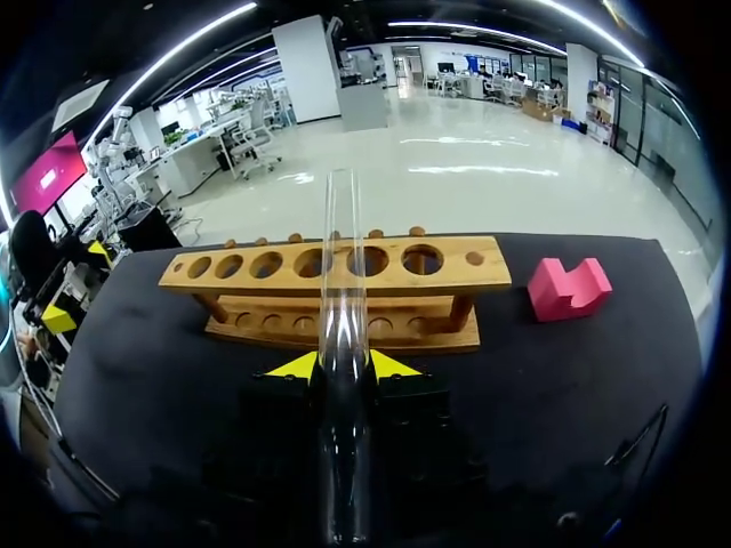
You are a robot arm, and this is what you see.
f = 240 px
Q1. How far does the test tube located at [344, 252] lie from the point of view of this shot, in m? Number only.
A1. 0.120

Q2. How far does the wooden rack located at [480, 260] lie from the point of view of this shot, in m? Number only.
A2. 0.114

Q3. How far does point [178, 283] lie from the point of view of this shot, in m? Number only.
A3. 0.142

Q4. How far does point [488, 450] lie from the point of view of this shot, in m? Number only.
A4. 0.104

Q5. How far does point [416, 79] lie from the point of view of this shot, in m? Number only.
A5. 4.582

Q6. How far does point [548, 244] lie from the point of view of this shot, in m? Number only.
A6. 0.213

